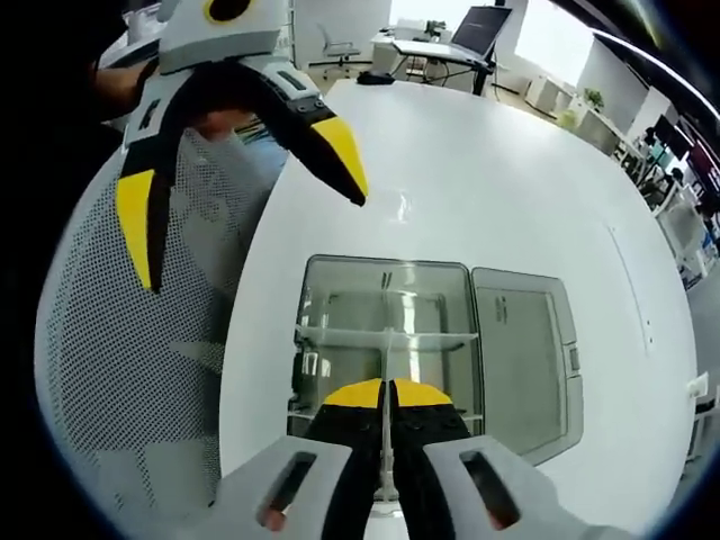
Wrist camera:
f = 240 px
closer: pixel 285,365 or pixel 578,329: Pixel 285,365.
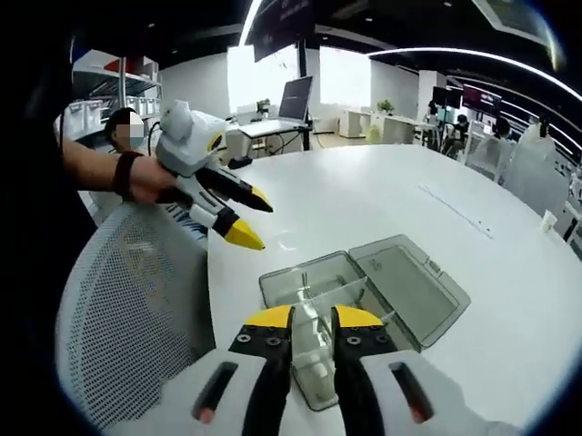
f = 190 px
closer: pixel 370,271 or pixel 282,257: Pixel 370,271.
